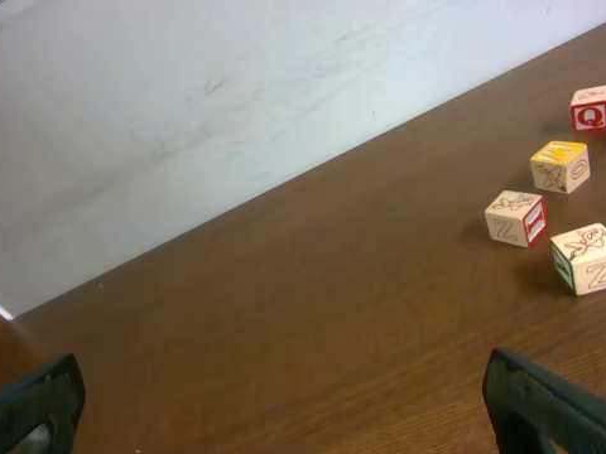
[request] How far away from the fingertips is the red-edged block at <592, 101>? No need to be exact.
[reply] about 43 cm
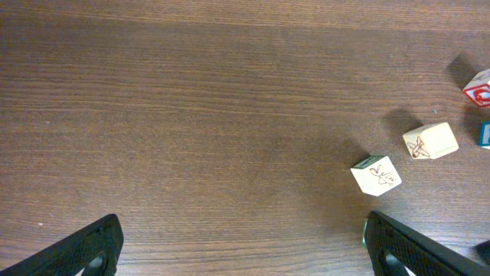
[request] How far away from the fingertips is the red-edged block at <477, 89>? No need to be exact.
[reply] about 33 cm
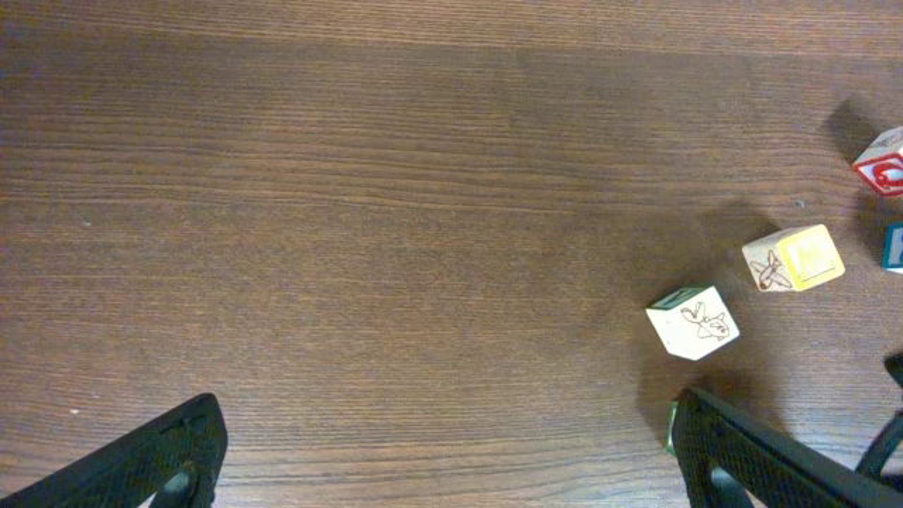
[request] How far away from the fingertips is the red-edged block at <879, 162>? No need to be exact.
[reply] about 33 cm
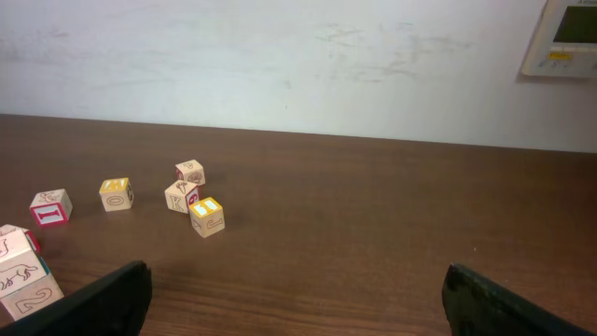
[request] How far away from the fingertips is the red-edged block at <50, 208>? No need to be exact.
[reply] about 40 cm
